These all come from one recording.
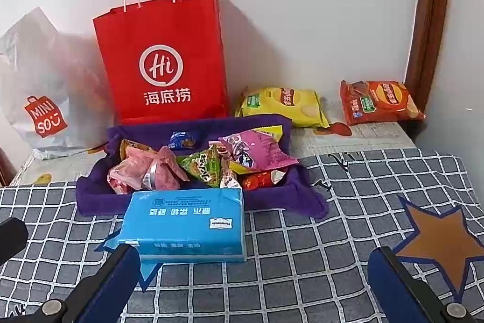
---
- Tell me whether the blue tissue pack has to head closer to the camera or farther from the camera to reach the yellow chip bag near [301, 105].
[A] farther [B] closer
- A
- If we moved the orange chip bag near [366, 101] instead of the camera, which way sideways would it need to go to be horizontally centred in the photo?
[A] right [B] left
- B
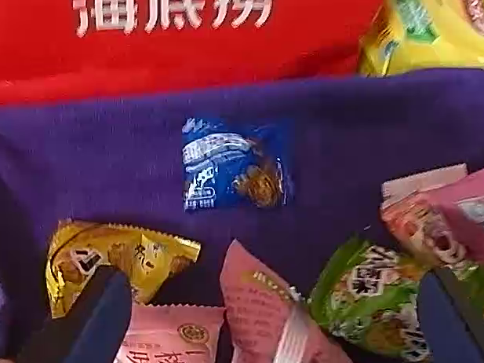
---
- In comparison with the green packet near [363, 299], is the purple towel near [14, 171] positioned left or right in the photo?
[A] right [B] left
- B
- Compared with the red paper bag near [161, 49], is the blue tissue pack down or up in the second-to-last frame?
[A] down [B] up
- A
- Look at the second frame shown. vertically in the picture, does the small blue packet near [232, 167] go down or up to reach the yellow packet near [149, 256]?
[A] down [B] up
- A
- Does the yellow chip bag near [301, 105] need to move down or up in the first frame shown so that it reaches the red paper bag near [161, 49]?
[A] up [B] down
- A
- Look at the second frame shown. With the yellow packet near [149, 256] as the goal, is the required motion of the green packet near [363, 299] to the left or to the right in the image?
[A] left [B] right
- A
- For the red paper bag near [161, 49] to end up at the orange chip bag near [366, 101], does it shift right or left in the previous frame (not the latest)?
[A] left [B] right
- B
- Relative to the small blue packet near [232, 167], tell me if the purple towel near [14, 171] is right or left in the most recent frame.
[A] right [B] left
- B
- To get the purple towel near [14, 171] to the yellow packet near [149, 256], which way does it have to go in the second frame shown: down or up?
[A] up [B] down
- B
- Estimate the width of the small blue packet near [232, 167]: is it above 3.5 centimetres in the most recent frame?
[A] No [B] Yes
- B
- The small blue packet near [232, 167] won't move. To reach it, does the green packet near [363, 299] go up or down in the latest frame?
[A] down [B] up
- B
